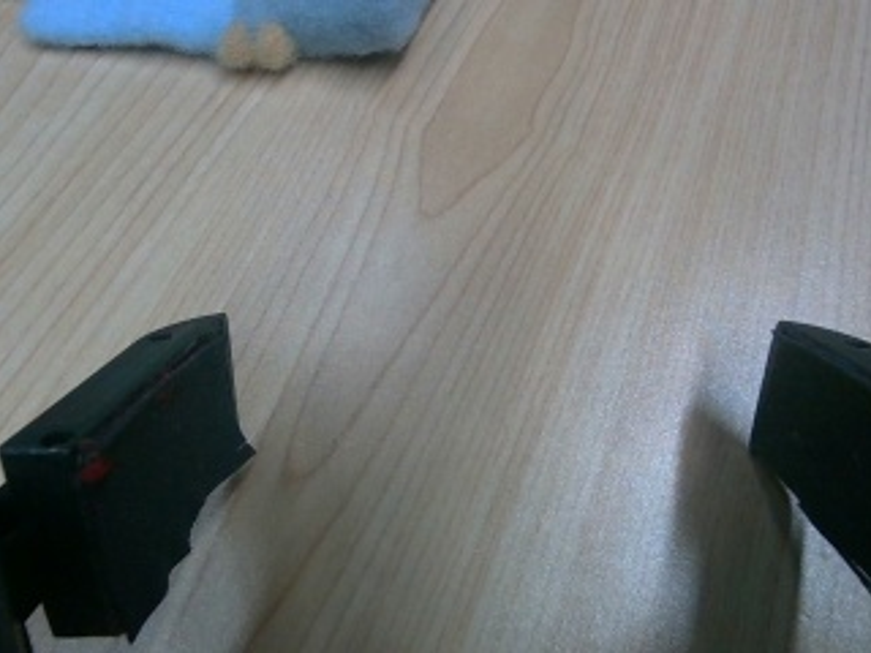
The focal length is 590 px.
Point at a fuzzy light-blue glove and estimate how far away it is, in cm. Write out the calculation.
Pixel: (251, 34)
Endpoints: (25, 35), (412, 35)
Size in the image = 412 - 25 = 387 px
Actual size ≈ 10.1 cm
Distance = focal length * actual size / size in the image = 590 * 10.1 / 387 = 15.4 cm
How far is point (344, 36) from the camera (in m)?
0.139
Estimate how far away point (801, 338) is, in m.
0.080
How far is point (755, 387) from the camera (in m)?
0.105
